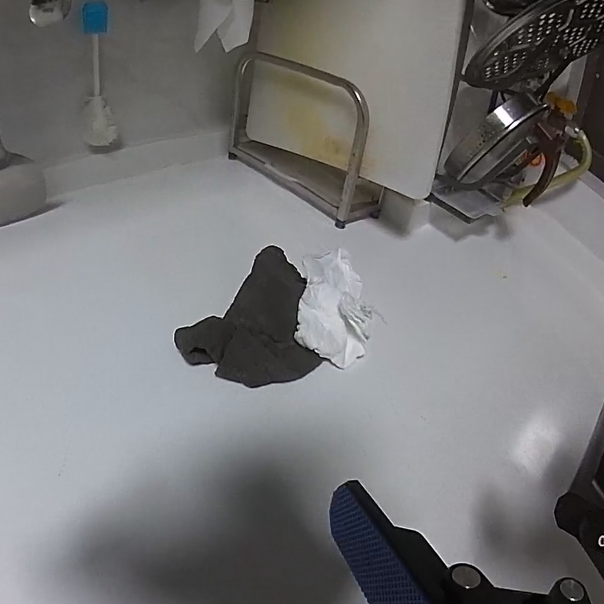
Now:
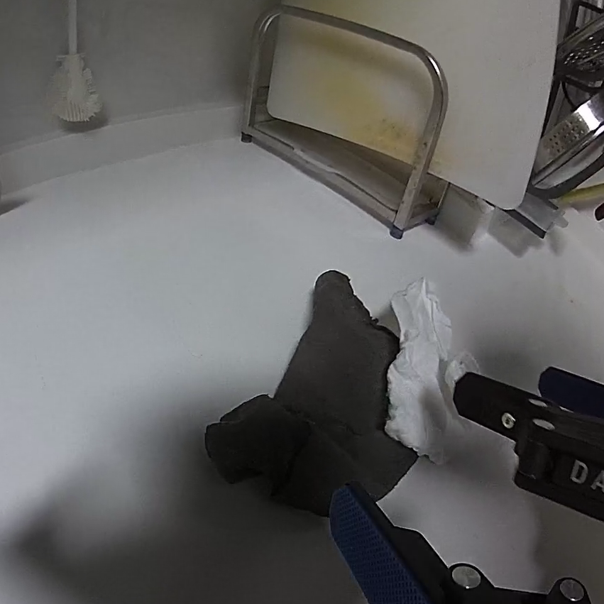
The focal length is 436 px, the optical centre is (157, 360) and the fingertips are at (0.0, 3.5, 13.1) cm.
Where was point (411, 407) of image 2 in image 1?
[314, 325]
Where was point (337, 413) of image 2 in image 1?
[264, 328]
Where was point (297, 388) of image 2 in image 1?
[239, 313]
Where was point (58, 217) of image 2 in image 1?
[87, 216]
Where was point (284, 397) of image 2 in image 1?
[229, 319]
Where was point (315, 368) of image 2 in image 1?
[251, 301]
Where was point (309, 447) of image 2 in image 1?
[236, 339]
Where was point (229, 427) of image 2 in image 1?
[188, 328]
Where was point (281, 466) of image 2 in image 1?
[218, 350]
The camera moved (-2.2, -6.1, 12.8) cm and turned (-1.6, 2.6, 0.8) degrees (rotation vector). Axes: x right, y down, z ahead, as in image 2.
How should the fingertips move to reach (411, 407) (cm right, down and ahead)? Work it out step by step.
In image 1: (314, 325)
Lens distortion: too large to triangulate
Depth ≈ 18.8 cm
Right of the camera ≈ 12.5 cm
Down from the camera ≈ 2.3 cm
Offset = (right, down, depth) − fingertips = (12.5, 2.3, 18.8) − (0.0, 3.5, 13.1) = (12.5, -1.2, 5.7) cm
Is that point where the fingertips would close? no
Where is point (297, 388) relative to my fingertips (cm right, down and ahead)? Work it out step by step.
In image 1: (239, 313)
Lens distortion: small
Without the rotation = (239, 313) rotated by (1.6, -2.6, -0.8) degrees = (218, 300)
Shift in y = 300 − 388 = -88 px
Pixels from centre = 300 − 360 = -60 px
Depth = (focal length × move down − pixels from centre × move ahead) / shift = (436 × (-6.1) − (-60) × 12.8) / (-88) = (-2659.6 − (-768)) / (-88) = -1891.6 / (-88) = 21.5 cm
Right of the camera ≈ 7.2 cm
Down from the camera ≈ 1.4 cm
Offset = (right, down, depth) − fingertips = (7.2, 1.4, 21.5) − (0.0, 3.5, 13.1) = (7.2, -2.1, 8.4) cm
Is that point where the fingertips would close? no
